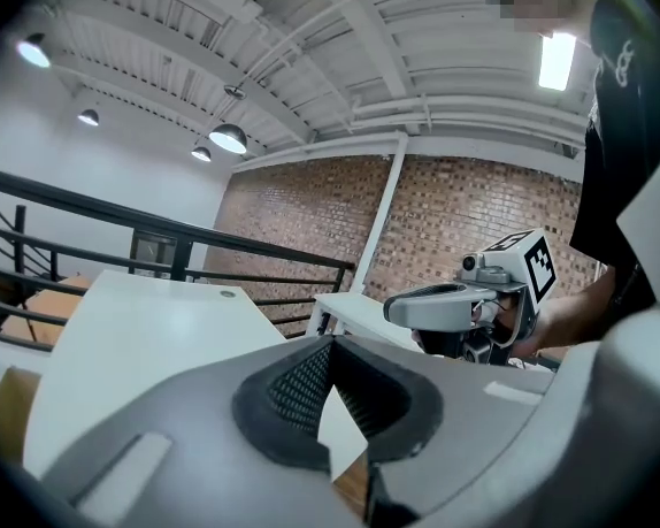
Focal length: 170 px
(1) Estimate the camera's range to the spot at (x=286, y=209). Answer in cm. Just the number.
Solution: 292
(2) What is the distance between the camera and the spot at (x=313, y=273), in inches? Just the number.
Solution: 94
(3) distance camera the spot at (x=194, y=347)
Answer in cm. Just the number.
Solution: 35
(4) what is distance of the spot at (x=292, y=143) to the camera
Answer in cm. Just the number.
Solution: 322
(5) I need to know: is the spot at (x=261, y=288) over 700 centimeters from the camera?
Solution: no
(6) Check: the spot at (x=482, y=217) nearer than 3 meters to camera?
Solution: yes
